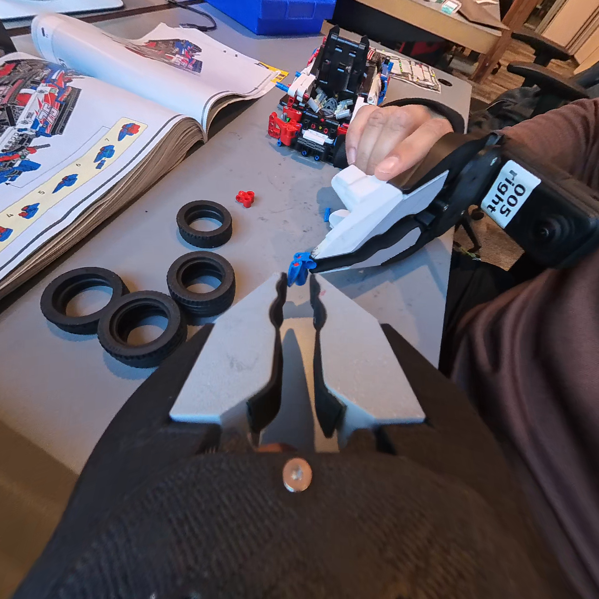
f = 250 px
**Guess how far the surface at (302, 56) is from the lens.**
about 469 millimeters

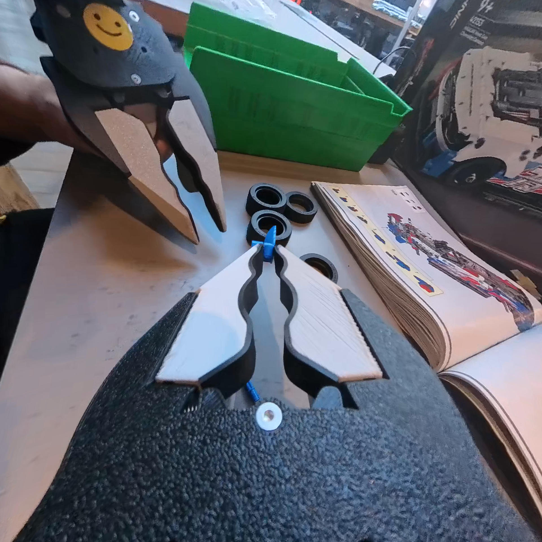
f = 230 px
**Guess how far the surface at (397, 203) is from the lens.**
about 346 millimeters

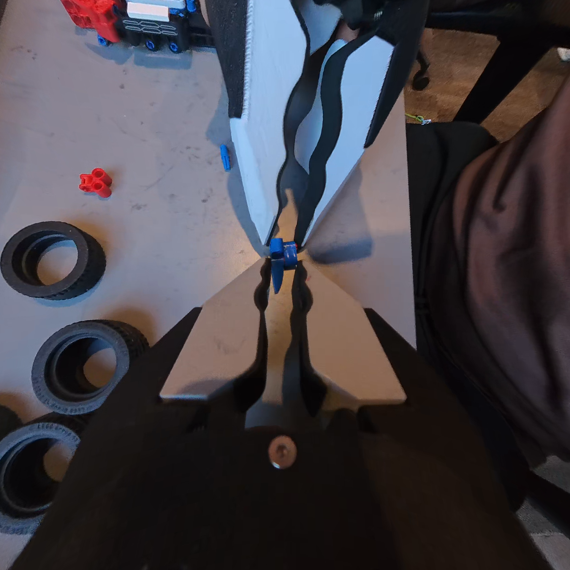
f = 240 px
**Guess how far the surface at (271, 161) is from the lens.**
about 114 millimeters

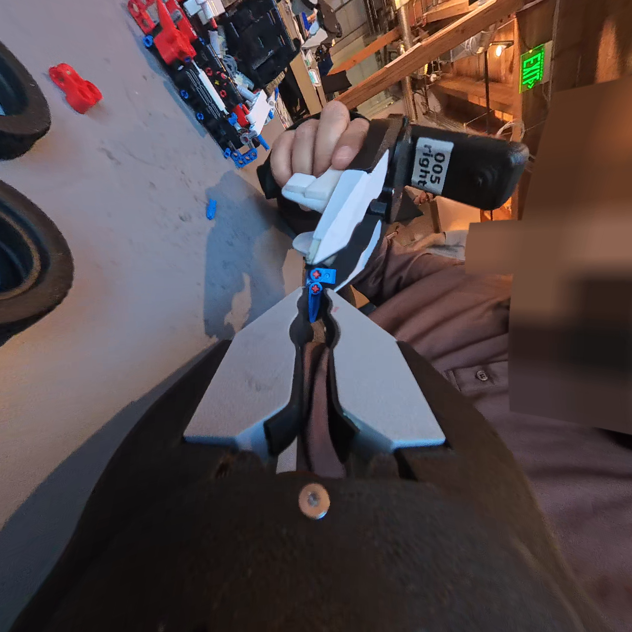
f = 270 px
**Guess how far the surface at (1, 215) is from the lens.**
about 66 millimeters

